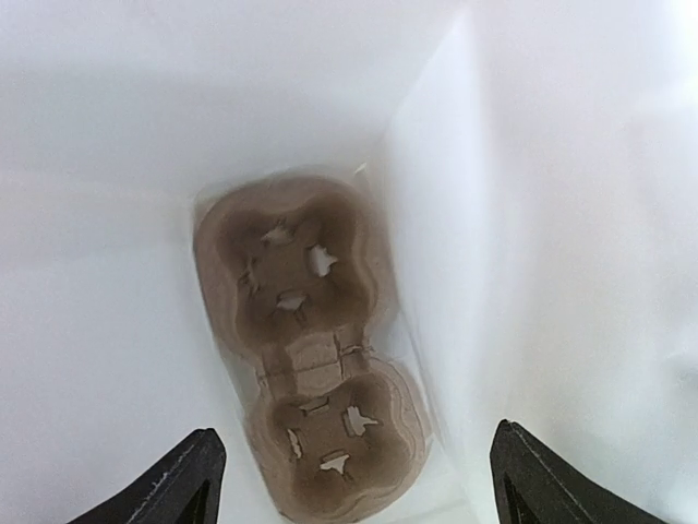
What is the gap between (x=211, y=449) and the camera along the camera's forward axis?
0.290 ft

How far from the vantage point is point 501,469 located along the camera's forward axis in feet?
0.28

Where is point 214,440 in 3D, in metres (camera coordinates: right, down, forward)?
(-0.039, 0.052, 0.093)

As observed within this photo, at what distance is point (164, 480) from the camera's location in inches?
2.51

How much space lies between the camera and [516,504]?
0.08m

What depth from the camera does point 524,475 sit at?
0.07 m

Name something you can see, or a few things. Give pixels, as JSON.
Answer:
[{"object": "brown cup carrier", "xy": [311, 349]}]

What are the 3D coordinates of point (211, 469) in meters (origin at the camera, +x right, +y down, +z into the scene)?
(-0.038, 0.058, 0.086)

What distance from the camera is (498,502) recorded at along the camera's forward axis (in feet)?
0.27

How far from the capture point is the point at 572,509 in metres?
0.05

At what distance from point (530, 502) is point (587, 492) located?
0.02 m

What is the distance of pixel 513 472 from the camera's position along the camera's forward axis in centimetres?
7.8
